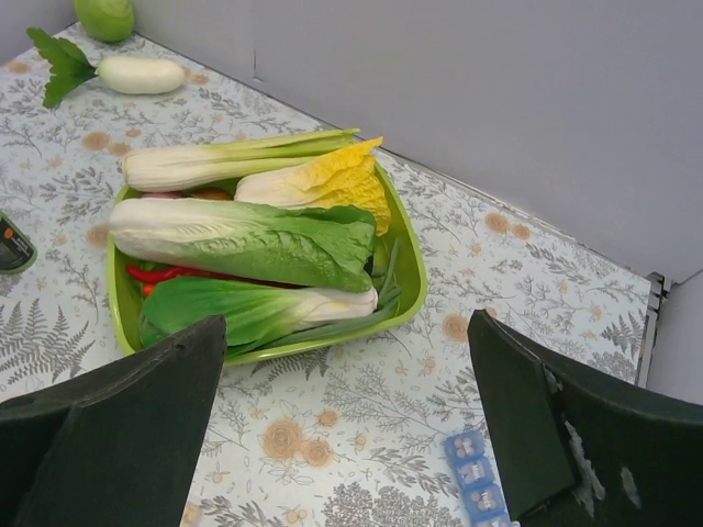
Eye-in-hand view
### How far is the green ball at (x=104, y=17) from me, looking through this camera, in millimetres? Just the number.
732

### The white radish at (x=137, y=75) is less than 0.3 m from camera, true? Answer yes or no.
no

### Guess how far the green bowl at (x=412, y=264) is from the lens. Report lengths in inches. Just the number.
21.0

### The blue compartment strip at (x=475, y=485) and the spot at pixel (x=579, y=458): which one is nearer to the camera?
spot at pixel (x=579, y=458)

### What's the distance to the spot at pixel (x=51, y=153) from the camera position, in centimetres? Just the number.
64.1

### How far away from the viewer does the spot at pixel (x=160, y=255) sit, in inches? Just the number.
18.2

